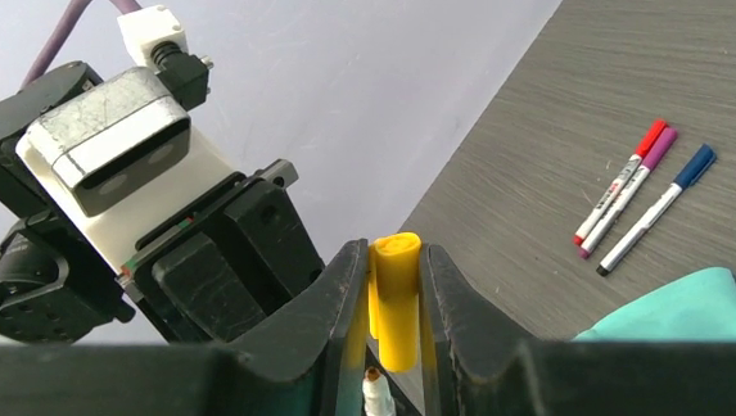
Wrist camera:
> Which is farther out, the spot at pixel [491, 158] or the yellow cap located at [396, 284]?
spot at pixel [491, 158]
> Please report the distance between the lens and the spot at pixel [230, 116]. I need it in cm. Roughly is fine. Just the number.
69
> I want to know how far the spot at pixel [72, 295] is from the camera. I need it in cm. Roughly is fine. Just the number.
29
